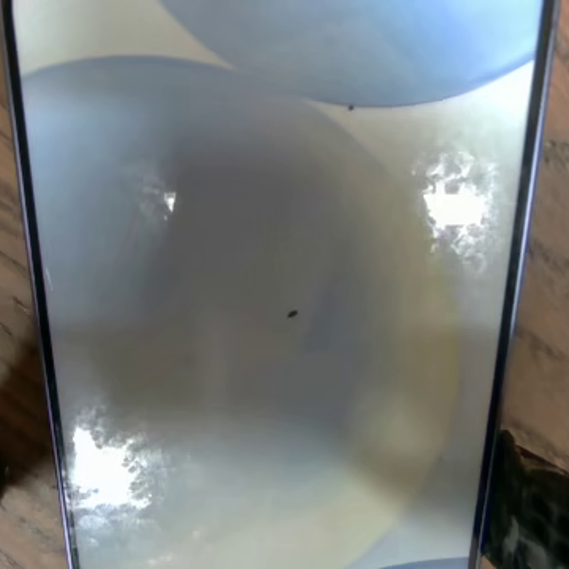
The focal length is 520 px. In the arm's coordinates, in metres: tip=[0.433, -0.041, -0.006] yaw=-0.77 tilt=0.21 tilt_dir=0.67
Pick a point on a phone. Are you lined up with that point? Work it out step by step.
Phone: pixel (277, 147)
Going straight down, the gripper lands at: (236, 467)
Error right in the image: about 0.006 m
Error up in the image: about 0.057 m
Image right, in the arm's axes = (cos(yaw), sin(yaw)) = (cos(-0.77), sin(-0.77)) = (0.718, -0.696)
Image up, in the arm's axes = (-sin(yaw), cos(yaw)) = (0.696, 0.718)
Move = error right * image right + error up * image up = 0.006 * (0.718, -0.696) + 0.057 * (0.696, 0.718) = (0.044, 0.037) m
Goal = tip + move = (0.433, -0.041) + (0.044, 0.037) = (0.477, -0.004) m
Length of the move = sqrt(0.044^2 + 0.037^2) = 0.057 m
Lined up (within 0.02 m)? 0.057 >= 0.02, so no
